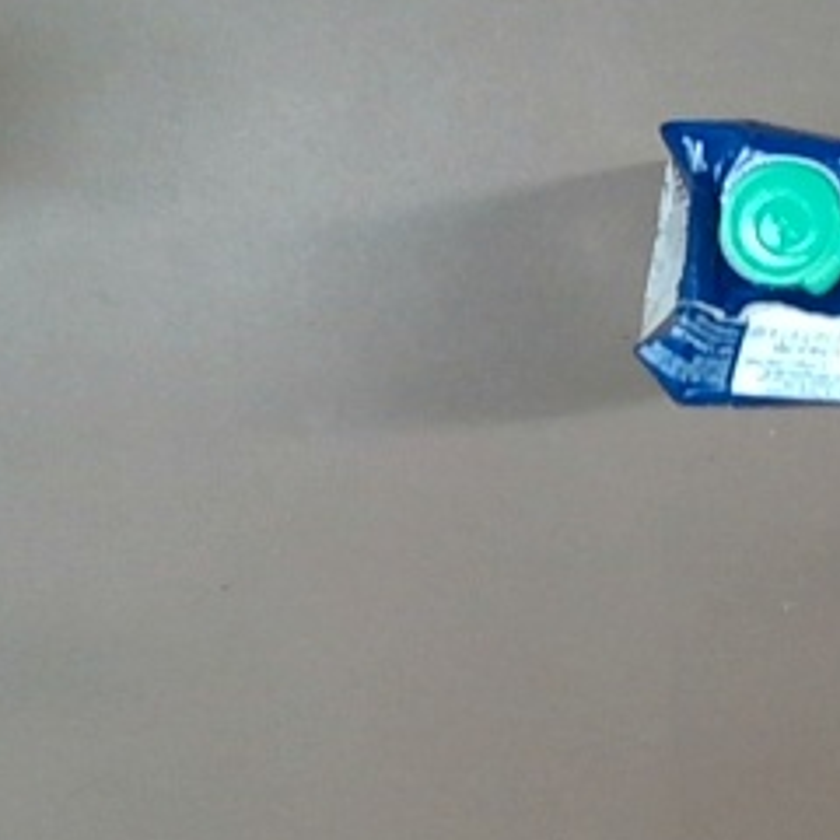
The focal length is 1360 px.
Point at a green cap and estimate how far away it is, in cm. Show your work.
Position in the image: (785, 222)
Endpoints: (785, 286), (796, 157)
Size in pixels = √((796 - 785)² + (286 - 157)²) = 129 px
Actual size ≈ 3.2 cm
Distance = focal length × actual size / size in pixels = 1360 × 3.2 / 129 = 33.7 cm
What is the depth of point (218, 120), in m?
0.54
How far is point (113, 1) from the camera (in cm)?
53.5
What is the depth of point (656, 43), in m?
0.53
